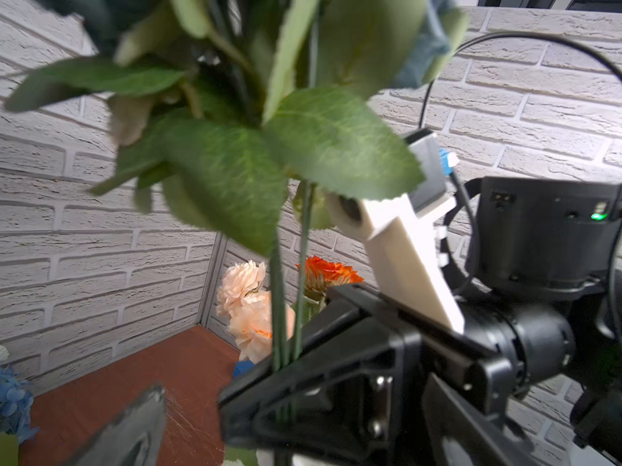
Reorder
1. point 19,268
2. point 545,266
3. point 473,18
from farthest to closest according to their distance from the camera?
point 473,18 → point 19,268 → point 545,266

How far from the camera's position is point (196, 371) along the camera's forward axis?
649 mm

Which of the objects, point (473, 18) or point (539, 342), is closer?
point (539, 342)

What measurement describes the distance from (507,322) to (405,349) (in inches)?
3.08

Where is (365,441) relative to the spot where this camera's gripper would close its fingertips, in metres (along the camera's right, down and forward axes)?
(0.031, 0.040, 0.030)

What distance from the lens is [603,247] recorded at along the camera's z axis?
0.15 meters

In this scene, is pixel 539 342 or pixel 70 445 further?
pixel 70 445

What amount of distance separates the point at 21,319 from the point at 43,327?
42 mm

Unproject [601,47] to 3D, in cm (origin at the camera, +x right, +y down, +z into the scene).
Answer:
(54.9, -33.0, 54.1)

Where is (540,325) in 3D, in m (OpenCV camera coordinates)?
(0.132, 0.050, 0.157)

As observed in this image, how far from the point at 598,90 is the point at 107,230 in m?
1.00

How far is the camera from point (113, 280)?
0.56m

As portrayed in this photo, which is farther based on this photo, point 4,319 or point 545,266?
point 4,319

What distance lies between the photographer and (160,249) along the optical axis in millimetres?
647

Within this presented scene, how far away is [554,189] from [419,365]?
4.23 inches

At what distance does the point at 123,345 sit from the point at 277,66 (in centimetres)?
77.8

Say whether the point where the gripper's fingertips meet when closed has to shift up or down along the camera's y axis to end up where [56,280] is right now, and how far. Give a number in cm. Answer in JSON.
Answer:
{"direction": "down", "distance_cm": 3.1}

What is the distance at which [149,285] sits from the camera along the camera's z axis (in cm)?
64.7

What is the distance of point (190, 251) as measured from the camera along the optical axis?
2.414ft

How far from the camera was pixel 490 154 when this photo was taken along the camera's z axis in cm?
60.8

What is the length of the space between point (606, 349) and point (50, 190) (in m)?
0.67

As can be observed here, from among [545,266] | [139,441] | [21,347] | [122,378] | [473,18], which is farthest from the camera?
[473,18]

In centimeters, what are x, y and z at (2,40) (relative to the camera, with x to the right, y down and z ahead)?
(-40.1, -23.5, 32.4)

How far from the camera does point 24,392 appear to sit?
14.86 inches

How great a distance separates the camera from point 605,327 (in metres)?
0.16

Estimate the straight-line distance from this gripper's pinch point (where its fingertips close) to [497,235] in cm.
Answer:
13.4

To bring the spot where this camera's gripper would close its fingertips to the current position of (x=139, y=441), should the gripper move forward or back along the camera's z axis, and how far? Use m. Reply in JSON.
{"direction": "back", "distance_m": 0.021}
